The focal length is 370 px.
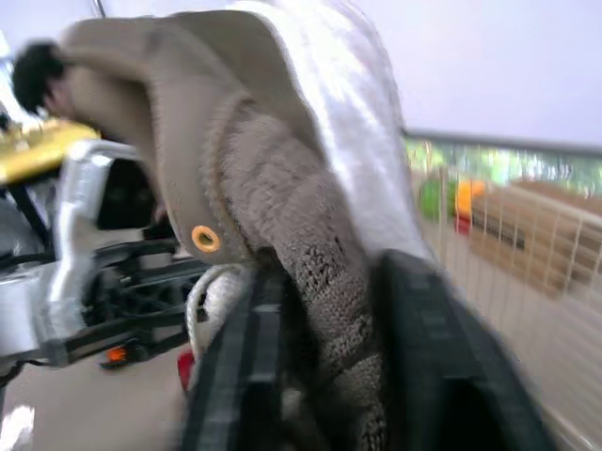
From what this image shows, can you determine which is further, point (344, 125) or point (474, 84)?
point (474, 84)

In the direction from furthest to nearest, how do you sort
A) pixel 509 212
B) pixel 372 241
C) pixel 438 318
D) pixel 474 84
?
pixel 474 84, pixel 509 212, pixel 372 241, pixel 438 318

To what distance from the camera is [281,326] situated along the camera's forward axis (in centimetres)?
6.3

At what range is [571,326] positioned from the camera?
1.259 feet

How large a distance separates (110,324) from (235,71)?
14.1cm

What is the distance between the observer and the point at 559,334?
38.0 cm

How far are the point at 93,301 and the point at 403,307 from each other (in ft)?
0.54

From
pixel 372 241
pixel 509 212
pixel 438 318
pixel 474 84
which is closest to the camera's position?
pixel 438 318

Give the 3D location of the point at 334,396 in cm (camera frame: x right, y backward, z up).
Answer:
(0.6, -7.2, -3.3)

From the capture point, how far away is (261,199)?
7.9 cm

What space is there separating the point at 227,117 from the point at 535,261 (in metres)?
0.44

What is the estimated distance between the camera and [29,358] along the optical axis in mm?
218

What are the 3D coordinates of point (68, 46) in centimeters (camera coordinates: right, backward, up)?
(-7.0, -11.0, 5.5)

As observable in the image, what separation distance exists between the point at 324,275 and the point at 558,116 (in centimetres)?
68.0

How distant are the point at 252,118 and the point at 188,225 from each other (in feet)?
0.10

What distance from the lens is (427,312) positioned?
6.5cm

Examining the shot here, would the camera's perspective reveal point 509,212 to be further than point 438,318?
Yes

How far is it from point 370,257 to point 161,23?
86 mm

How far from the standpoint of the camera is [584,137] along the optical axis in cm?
57.1

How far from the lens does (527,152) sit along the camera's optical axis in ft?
2.09

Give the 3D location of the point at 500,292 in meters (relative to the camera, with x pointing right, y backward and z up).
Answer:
(0.244, -0.446, -0.079)

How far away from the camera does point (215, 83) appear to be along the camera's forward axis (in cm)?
8.8

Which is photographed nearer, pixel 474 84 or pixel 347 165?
pixel 347 165
